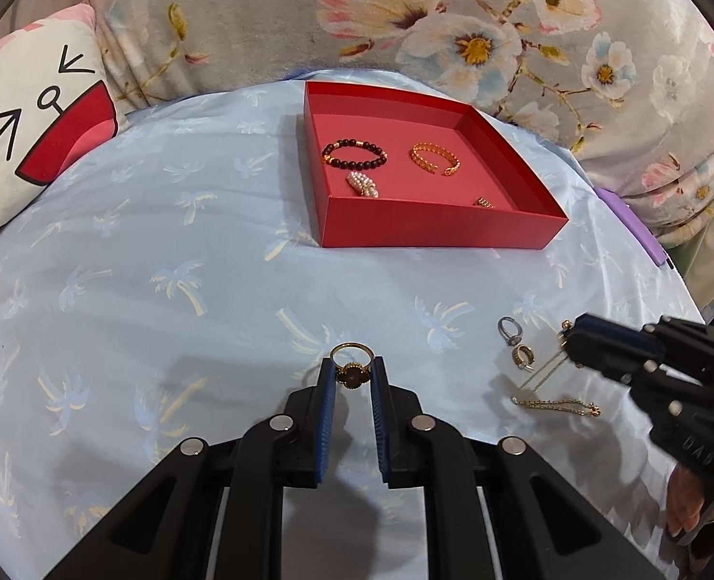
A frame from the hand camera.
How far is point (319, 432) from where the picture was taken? ~78 mm
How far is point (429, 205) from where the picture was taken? ~194 mm
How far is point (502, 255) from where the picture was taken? ~250 mm
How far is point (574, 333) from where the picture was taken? ~117 mm
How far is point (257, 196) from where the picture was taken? ~240 mm
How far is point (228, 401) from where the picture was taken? ~130 mm
